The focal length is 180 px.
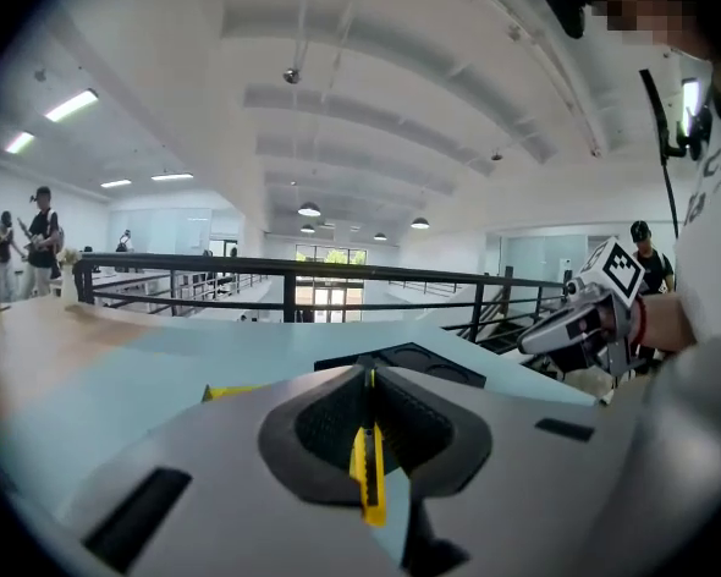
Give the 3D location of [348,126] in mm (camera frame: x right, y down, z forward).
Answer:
(-253, -3102, 2815)

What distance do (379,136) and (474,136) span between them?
1.913 m

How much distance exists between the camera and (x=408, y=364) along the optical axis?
13.72 inches

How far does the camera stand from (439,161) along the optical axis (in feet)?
11.865

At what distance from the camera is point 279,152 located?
135.38 inches

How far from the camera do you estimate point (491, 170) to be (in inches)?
134.90

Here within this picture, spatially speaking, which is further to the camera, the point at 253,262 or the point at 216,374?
the point at 253,262

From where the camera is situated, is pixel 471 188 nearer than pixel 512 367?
No

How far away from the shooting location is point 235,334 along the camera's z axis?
1.938 ft

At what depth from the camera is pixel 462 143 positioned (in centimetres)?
283.8

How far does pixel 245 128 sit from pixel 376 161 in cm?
294.1

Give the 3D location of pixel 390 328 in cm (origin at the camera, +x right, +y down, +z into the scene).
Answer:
(13.7, 18.4, 83.1)

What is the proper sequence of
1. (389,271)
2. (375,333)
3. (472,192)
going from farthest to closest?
(472,192)
(389,271)
(375,333)

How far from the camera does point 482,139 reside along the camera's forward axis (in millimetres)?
2571

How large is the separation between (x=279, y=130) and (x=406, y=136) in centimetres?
255.5

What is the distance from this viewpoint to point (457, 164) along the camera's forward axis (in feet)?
11.742

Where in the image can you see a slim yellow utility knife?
(369, 468)

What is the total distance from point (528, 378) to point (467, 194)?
18.639ft
